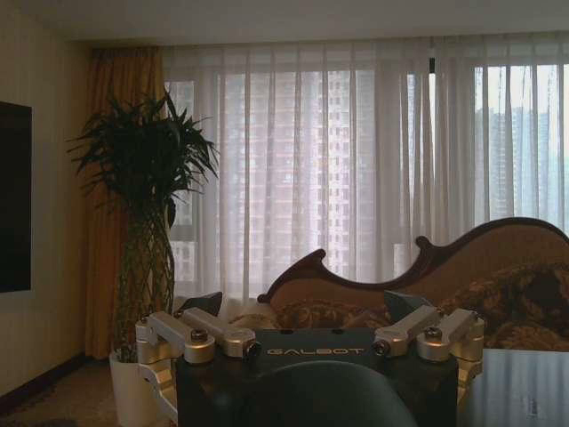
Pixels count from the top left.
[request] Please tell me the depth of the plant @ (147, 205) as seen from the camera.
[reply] 185.3 cm
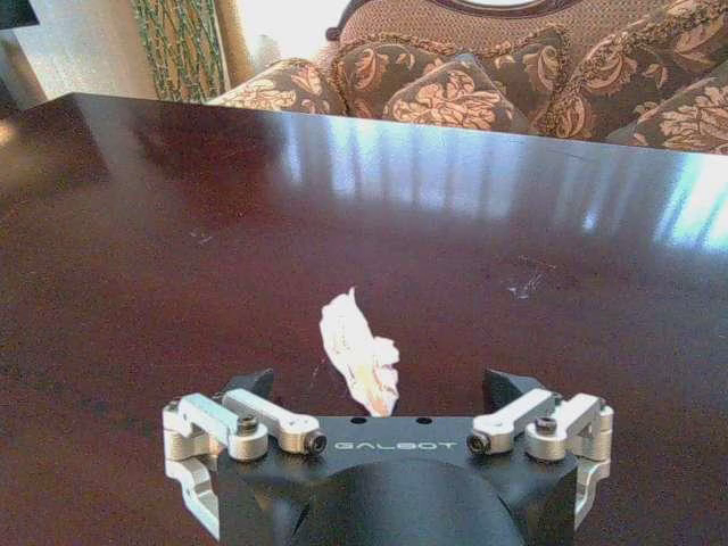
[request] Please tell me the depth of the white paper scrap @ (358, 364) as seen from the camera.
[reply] 20.5 cm
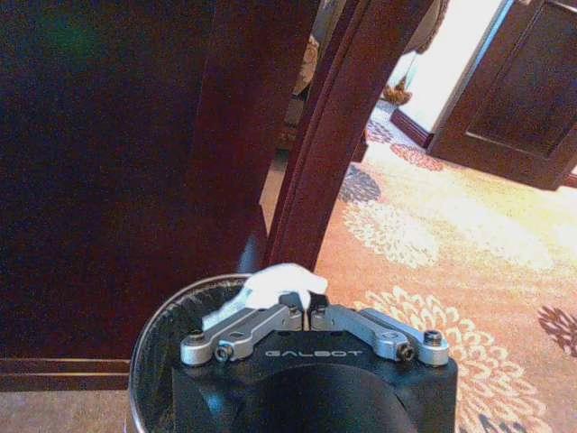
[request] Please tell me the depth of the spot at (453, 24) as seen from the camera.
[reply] 190.4 cm
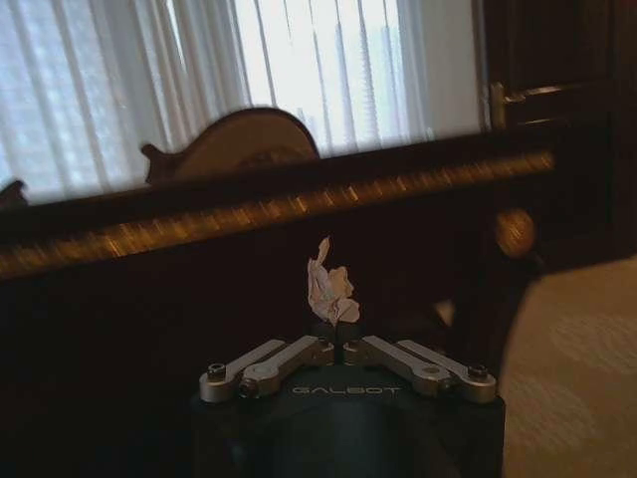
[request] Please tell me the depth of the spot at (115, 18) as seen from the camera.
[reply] 156.1 cm
